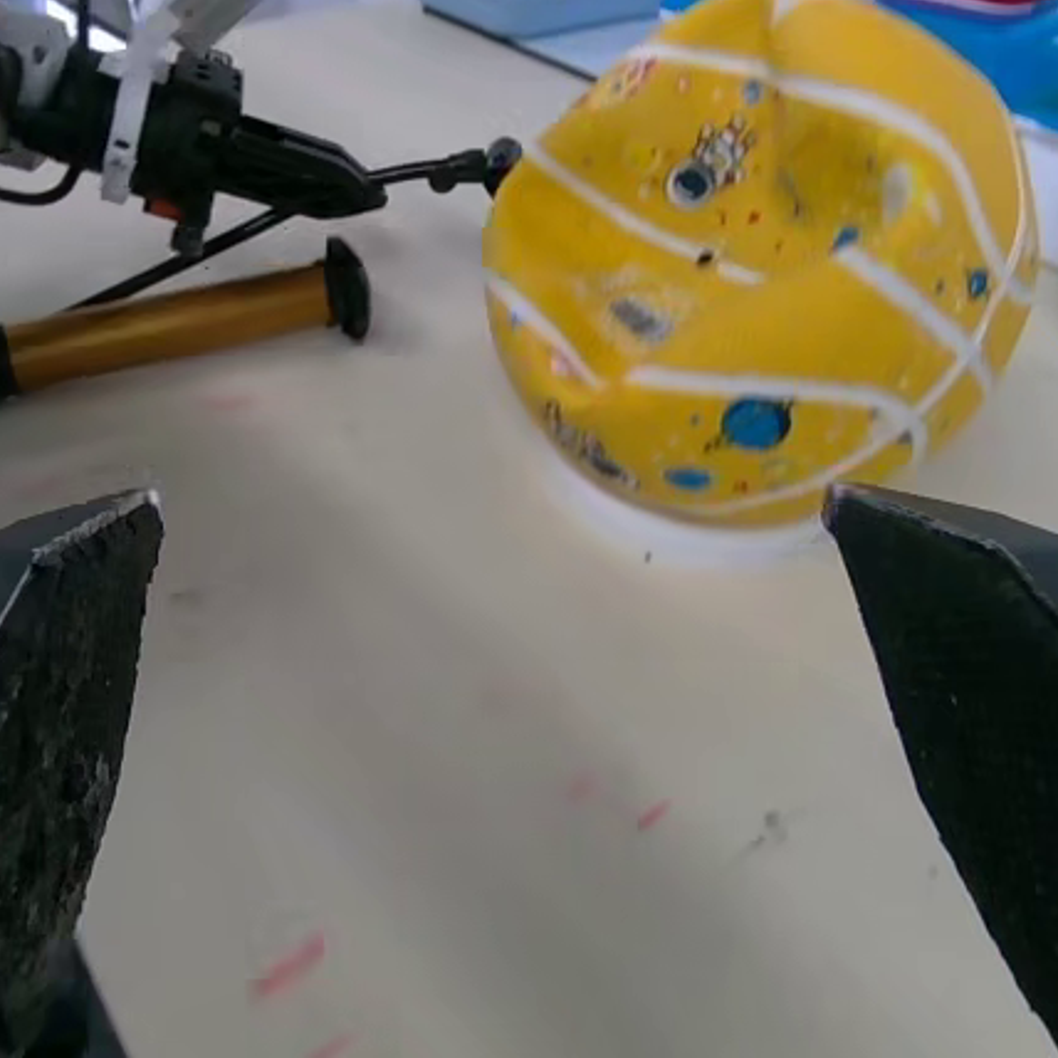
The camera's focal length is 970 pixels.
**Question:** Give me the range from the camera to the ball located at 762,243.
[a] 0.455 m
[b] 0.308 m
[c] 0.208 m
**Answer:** b

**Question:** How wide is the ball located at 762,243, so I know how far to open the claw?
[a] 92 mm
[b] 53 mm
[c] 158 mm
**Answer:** c

